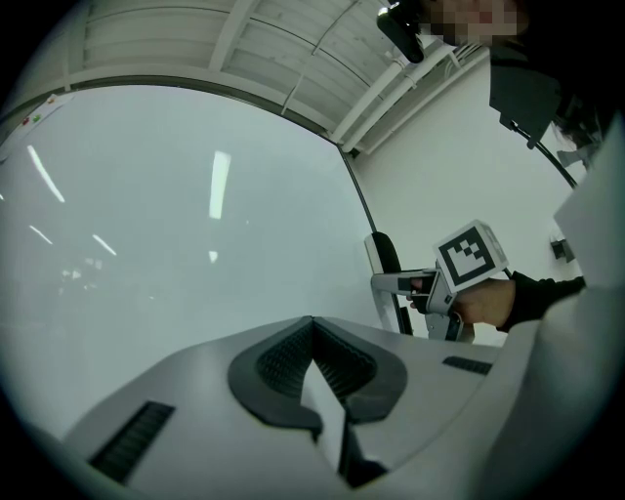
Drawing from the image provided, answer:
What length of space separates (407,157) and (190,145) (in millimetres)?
1545

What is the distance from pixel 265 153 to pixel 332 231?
203 millimetres

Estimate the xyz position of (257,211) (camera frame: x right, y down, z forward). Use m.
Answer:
(-0.075, -0.050, 0.196)

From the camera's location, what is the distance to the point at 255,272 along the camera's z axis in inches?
6.38

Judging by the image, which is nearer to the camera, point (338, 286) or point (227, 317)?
point (227, 317)

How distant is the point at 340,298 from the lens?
0.213 m

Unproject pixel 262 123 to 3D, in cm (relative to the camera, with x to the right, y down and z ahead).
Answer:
(-12.4, -31.3, 29.7)

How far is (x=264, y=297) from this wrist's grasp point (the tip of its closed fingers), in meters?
0.077

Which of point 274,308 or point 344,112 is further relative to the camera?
point 344,112

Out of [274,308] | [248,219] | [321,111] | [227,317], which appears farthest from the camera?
[321,111]

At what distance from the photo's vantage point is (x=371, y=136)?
1.352 metres

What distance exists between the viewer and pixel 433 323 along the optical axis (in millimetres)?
169

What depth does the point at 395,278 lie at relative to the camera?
8.24 inches

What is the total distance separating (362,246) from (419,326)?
1.020m

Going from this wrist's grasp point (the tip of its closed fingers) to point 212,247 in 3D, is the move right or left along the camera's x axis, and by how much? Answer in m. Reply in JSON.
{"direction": "left", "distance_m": 0.117}

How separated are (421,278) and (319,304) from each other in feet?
0.484

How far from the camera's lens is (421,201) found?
3.245 feet

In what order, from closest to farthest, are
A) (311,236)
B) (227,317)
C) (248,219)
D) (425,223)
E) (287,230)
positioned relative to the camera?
(227,317)
(248,219)
(287,230)
(311,236)
(425,223)

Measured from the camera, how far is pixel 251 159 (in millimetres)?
228

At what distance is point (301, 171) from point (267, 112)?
0.874 ft

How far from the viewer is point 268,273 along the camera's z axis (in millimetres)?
170

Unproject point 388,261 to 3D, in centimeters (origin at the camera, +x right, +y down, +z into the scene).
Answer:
(14.8, 2.6, 26.5)

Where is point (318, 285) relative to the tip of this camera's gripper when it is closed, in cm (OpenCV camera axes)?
(0.2, 0.0, 9.2)

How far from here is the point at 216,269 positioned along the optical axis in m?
0.140

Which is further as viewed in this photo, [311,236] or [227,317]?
[311,236]

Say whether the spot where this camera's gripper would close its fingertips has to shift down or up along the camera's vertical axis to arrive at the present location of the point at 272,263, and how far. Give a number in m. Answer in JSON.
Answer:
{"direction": "up", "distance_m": 0.034}

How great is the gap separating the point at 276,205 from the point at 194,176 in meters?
0.127
